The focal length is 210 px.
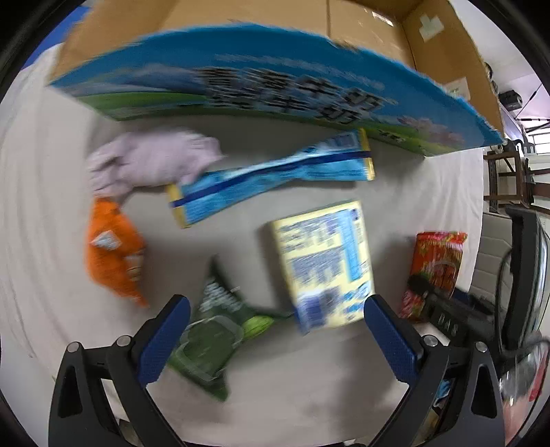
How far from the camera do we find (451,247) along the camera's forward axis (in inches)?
5.51

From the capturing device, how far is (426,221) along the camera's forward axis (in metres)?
0.202

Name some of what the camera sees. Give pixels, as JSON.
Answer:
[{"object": "orange pouch", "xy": [113, 254]}, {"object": "green pouch", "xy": [213, 330]}, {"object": "yellow tissue pack", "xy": [327, 261]}, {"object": "lilac cloth", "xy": [151, 161]}, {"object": "long blue packet", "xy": [272, 178]}, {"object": "open cardboard box", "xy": [275, 85]}]

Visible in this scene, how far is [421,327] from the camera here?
0.571 ft

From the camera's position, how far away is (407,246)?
0.202m

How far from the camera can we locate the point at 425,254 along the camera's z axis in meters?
0.167
